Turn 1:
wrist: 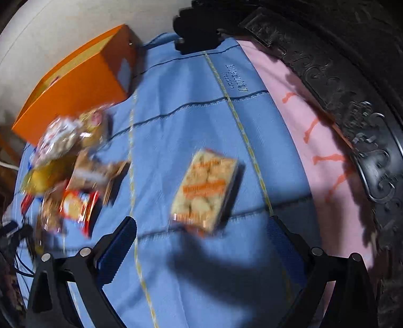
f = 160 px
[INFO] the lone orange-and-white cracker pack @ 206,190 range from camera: 154 mm
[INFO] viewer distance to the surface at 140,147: 215 mm
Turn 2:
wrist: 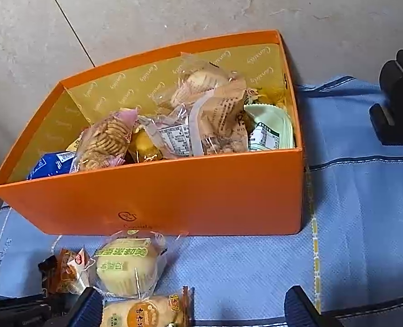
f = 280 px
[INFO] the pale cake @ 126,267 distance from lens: 222 mm
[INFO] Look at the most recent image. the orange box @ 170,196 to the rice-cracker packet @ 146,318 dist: 109 mm
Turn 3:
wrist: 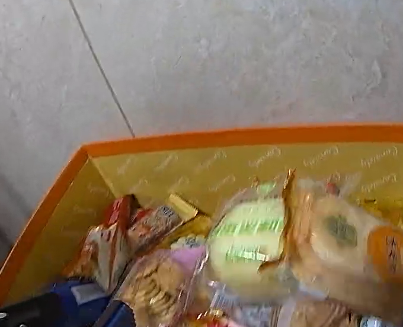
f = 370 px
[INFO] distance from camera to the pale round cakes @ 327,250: 154 mm
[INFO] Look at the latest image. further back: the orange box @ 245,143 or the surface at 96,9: the orange box @ 245,143
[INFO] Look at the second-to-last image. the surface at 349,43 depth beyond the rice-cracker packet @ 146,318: 87 mm
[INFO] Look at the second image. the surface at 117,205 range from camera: 246 mm
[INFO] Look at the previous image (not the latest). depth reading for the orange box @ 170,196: 225 mm
